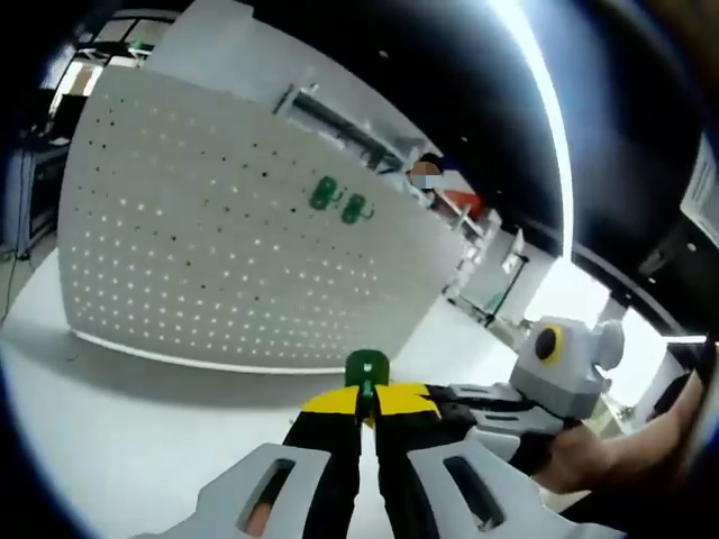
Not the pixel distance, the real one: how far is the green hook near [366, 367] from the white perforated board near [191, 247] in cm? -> 24 cm.
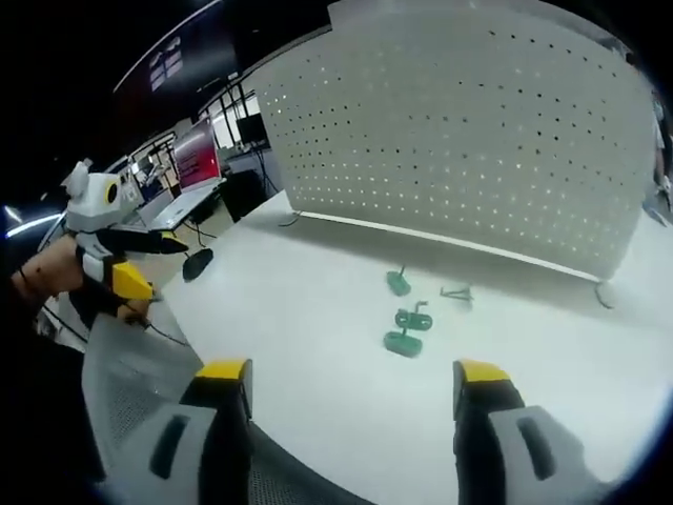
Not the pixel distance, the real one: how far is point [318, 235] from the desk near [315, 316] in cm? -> 20 cm.
